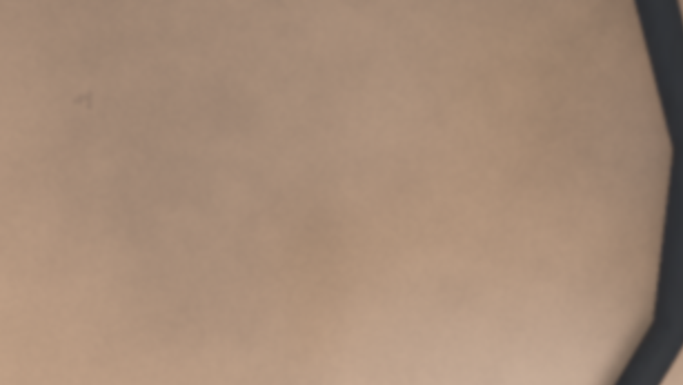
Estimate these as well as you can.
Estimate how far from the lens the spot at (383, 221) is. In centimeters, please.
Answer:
Roughly 17.3 centimeters.
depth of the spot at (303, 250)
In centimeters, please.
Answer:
Roughly 17.6 centimeters.
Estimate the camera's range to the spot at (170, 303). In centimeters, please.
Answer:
Roughly 18.0 centimeters.
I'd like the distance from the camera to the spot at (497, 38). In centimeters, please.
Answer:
Roughly 16.7 centimeters.
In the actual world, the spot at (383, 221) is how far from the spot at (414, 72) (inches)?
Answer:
Roughly 1.0 inches.
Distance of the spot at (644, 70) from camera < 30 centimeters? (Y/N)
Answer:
Y.
